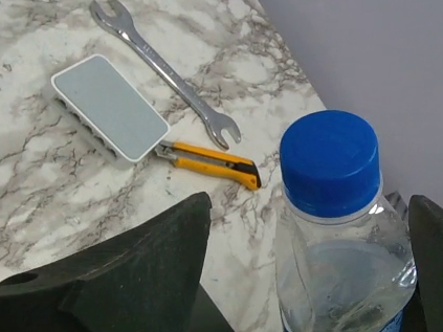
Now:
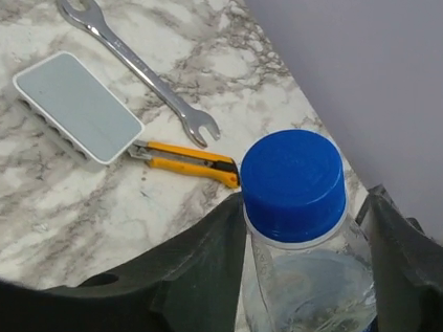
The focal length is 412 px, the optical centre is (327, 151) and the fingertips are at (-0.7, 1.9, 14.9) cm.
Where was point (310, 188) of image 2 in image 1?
[348, 161]
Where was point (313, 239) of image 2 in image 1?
[350, 214]
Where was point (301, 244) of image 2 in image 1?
[337, 219]
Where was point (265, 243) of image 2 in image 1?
[302, 218]
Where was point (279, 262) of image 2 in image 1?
[314, 240]
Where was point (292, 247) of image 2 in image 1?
[329, 222]
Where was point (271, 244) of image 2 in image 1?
[308, 219]
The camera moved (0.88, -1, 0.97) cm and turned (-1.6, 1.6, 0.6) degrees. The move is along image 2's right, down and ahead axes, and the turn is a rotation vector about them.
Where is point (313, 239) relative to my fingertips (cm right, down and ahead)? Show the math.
Same point in image 1: (350, 214)
Lens distortion: small
Without the rotation = (350, 214) rotated by (1.6, -1.6, -0.6) degrees = (339, 202)
Shift in y = 202 - 239 = -37 px
Pixels from centre = 202 - 151 = 51 px
Depth = (focal length * move down - pixels from centre * move ahead) / shift = (412 * (-1) - 51 * 0.97) / (-37) = (-412 - 49.47) / (-37) = -461.47 / (-37) = 12.5 cm
Right of the camera = (x - centre x) * depth / focal length = (313 - 327) * 12.5 / 412 = -0.4 cm
Down from the camera = (y - centre y) * depth / focal length = (239 - 151) * 12.5 / 412 = 2.7 cm
Offset = (right, down, depth) - fingertips = (-0.4, 2.7, 12.5) - (-0.7, 1.9, 14.9) = (0.3, 0.8, -2.4) cm
Between the fingers? maybe
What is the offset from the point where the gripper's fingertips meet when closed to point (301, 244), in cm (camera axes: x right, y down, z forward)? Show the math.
Same point in image 1: (337, 219)
Lens distortion: small
Without the rotation = (337, 219) rotated by (1.6, -1.6, -0.6) degrees = (326, 207)
Shift in y = 207 - 244 = -37 px
Pixels from centre = 207 - 151 = 56 px
Depth = (focal length * move down - pixels from centre * move ahead) / shift = (412 * (-1) - 56 * 0.97) / (-37) = (-412 - 54.32) / (-37) = -466.32 / (-37) = 12.6 cm
Right of the camera = (x - centre x) * depth / focal length = (301 - 327) * 12.6 / 412 = -0.8 cm
Down from the camera = (y - centre y) * depth / focal length = (244 - 151) * 12.6 / 412 = 2.8 cm
Offset = (right, down, depth) - fingertips = (-0.8, 2.8, 12.6) - (-0.7, 1.9, 14.9) = (-0.1, 0.9, -2.3) cm
Between the fingers? maybe
